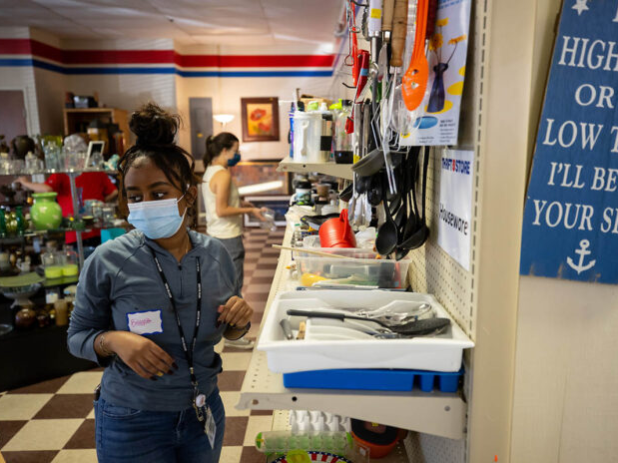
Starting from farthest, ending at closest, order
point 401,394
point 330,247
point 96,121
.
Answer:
1. point 96,121
2. point 330,247
3. point 401,394

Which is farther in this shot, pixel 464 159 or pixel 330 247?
pixel 330 247

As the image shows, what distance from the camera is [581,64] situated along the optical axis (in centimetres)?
99

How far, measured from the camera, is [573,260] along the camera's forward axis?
1071mm

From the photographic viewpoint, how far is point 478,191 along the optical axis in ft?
3.40

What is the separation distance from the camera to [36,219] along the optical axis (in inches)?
141

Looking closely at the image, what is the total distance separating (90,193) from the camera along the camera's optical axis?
441 centimetres

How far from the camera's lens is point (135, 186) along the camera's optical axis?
1476mm

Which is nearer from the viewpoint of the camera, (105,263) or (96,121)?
(105,263)

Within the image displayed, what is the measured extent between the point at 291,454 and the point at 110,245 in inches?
35.1

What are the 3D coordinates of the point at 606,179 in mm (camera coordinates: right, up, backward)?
(628, 111, -1027)

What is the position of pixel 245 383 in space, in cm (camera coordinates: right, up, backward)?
(-14, -34, -111)

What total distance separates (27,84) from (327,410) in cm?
867

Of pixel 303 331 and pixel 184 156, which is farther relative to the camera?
pixel 184 156

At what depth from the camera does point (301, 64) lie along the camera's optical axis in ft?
32.5

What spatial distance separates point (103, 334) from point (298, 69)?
9.25 m

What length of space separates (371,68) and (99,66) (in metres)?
9.03

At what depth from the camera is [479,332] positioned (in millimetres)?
1058

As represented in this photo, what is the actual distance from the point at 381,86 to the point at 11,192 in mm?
3740

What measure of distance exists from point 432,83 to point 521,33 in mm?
223

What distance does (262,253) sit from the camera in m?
7.32

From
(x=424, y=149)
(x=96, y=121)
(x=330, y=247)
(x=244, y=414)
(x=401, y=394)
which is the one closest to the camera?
(x=401, y=394)

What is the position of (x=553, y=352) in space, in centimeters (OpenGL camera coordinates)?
(56, -28, -112)
